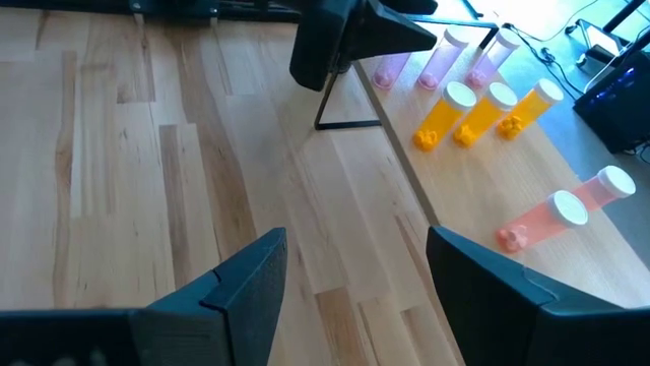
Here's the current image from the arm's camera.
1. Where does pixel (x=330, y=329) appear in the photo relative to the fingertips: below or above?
Pixel (x=330, y=329) appears below the fingertips in the photo.
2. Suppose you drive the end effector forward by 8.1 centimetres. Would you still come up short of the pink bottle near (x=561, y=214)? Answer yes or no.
yes
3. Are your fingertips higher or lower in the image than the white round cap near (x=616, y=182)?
The fingertips are lower in the image.
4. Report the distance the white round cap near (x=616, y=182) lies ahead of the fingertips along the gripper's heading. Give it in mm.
I'd say 143 millimetres.
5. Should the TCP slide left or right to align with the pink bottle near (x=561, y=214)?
It's right for the pink bottle near (x=561, y=214).
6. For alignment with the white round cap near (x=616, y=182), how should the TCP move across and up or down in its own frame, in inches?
Shift 8.3 inches right and 1.3 inches down.
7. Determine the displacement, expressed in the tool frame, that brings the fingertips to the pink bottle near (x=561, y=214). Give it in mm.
The gripper should go 147 millimetres right, 43 millimetres down and 109 millimetres forward.
